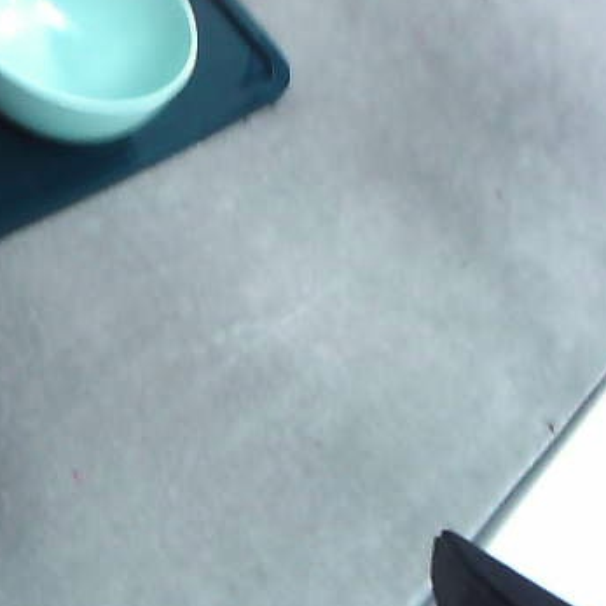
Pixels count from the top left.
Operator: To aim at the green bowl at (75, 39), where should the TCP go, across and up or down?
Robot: 66 millimetres left, 87 millimetres up
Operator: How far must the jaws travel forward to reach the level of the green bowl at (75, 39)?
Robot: approx. 359 millimetres
